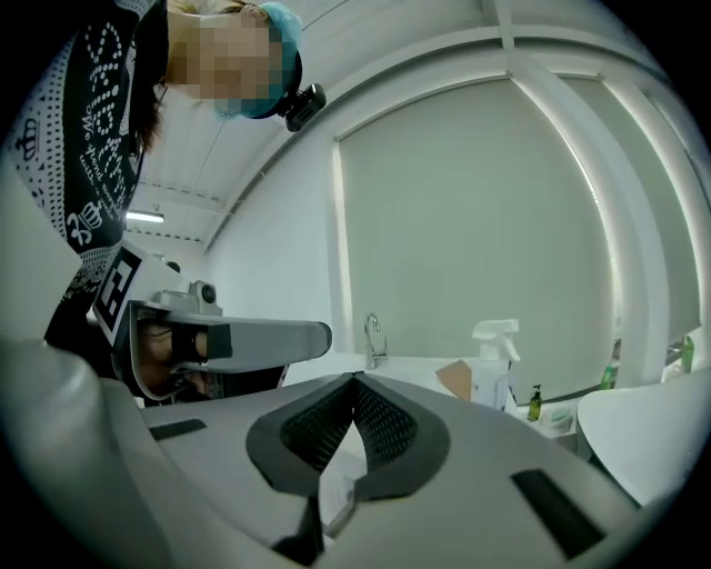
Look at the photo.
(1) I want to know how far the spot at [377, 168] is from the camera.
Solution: 1082 mm
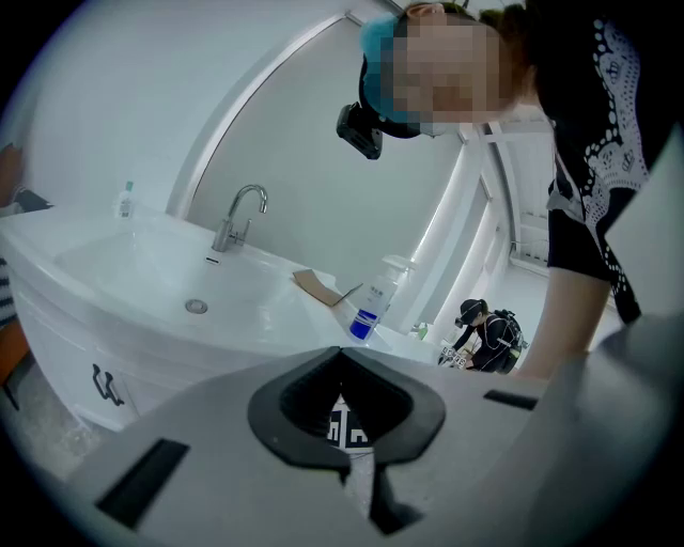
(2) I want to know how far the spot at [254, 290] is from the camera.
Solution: 517 mm
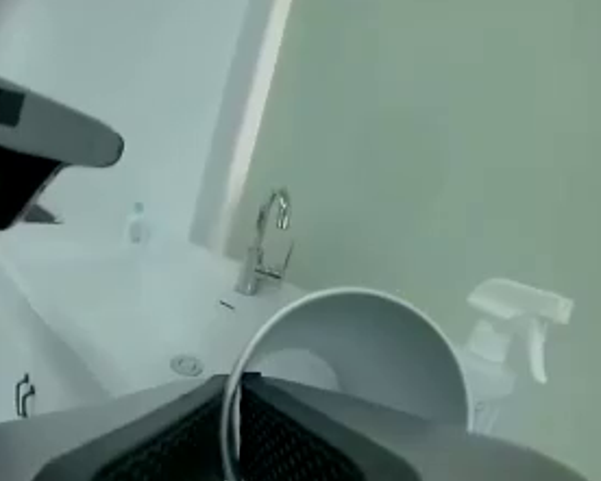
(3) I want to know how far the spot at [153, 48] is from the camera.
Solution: 1002 mm
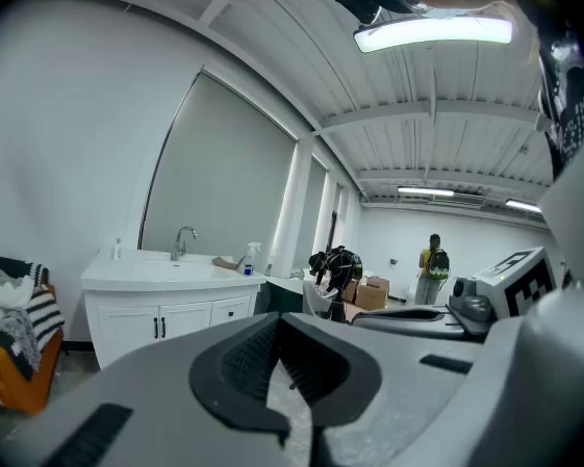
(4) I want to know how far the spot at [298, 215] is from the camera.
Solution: 2288 mm
